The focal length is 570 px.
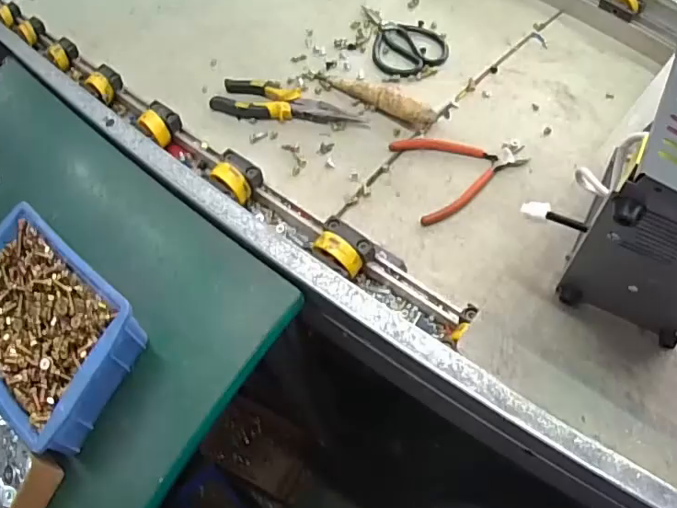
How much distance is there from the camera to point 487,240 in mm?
555

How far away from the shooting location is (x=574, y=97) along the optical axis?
2.118 feet

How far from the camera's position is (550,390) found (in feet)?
1.305

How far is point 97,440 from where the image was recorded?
0.419 meters

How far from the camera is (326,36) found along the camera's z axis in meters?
0.736

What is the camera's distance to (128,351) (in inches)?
16.69

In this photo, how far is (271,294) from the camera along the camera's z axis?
1.504 ft
